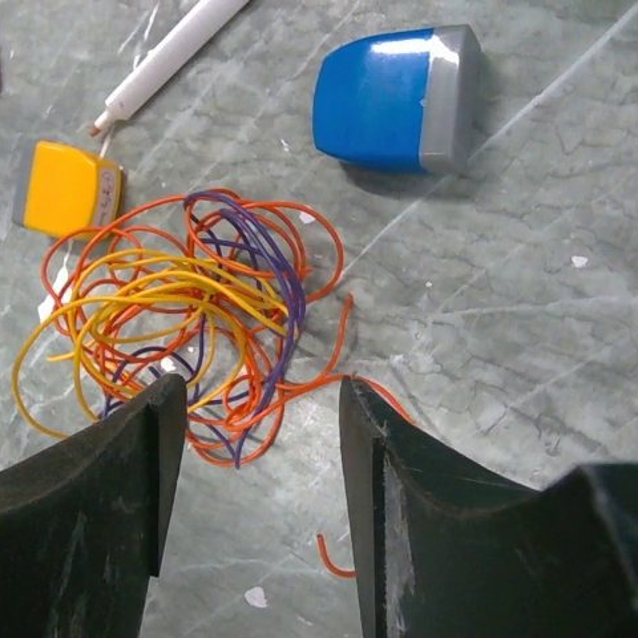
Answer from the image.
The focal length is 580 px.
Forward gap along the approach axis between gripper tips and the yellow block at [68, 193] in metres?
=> Looks like 0.131 m.
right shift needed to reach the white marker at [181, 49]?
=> Nope.
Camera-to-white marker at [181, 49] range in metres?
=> About 0.247 m.
